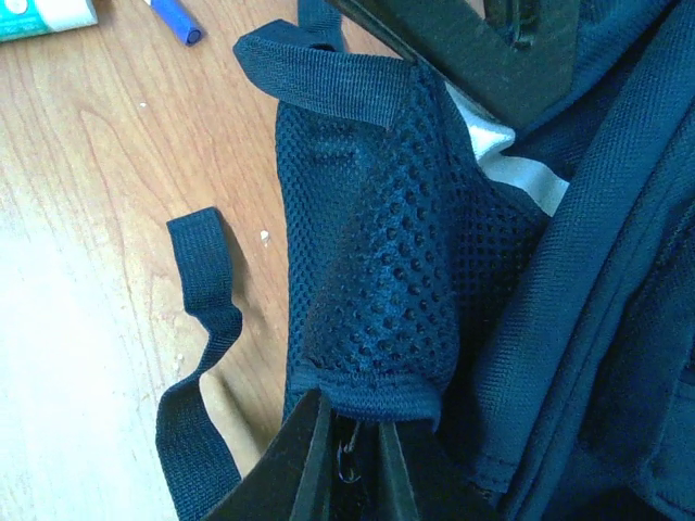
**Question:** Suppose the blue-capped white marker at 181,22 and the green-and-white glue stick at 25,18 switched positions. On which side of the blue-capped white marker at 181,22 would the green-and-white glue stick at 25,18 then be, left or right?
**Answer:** right

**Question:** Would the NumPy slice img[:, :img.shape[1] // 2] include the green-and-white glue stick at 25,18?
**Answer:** yes

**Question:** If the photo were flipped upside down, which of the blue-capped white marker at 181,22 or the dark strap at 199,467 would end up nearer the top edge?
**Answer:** the dark strap

